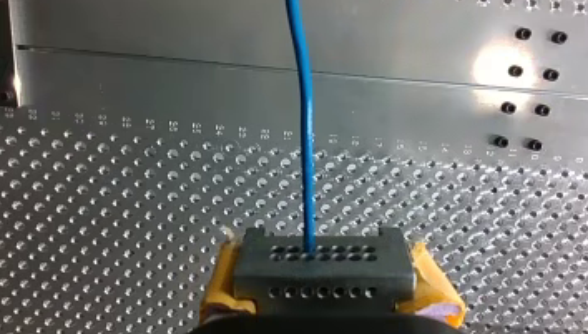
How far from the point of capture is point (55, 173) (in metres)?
0.457

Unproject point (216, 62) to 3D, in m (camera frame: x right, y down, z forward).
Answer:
(-0.065, -0.087, 0.427)

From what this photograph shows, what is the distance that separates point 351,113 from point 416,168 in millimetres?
77

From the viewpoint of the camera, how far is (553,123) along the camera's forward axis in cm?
42.9

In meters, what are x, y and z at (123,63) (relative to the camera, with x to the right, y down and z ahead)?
(-0.142, -0.086, 0.431)

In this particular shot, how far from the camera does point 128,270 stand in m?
0.485

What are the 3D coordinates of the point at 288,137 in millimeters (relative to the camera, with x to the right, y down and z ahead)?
(-5, -26, 441)

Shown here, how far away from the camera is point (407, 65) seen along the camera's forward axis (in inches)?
16.60

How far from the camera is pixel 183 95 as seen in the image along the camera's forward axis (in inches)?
17.14

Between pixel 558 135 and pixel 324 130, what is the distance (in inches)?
8.06

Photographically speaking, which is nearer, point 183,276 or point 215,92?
point 215,92

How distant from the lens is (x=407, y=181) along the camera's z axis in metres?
0.450

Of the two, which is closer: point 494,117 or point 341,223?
point 494,117

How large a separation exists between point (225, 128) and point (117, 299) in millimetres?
203

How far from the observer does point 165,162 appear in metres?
0.452

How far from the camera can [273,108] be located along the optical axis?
0.435 metres

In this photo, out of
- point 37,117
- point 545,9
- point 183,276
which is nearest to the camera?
point 545,9

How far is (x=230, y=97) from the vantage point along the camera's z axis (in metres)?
0.434

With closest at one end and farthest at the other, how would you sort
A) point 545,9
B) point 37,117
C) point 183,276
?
point 545,9, point 37,117, point 183,276

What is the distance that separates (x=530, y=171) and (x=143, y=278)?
0.372 metres

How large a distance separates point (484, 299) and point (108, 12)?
42.5cm

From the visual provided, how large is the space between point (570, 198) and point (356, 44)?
0.240m
